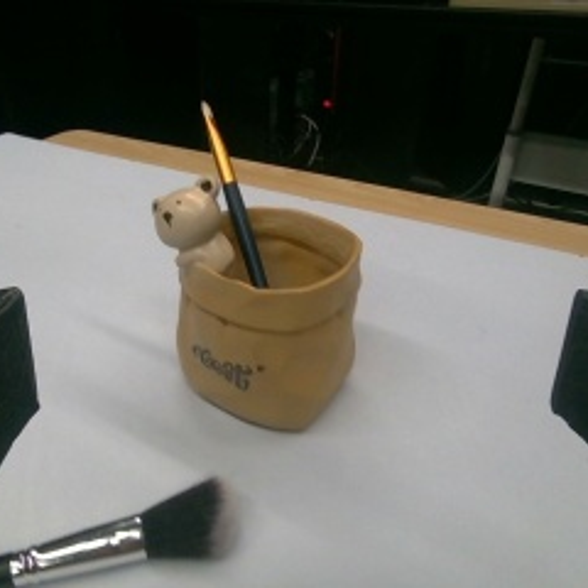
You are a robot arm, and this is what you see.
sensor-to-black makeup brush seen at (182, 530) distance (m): 0.187
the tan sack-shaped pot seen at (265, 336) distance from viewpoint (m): 0.209
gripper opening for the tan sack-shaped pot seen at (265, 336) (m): 0.075
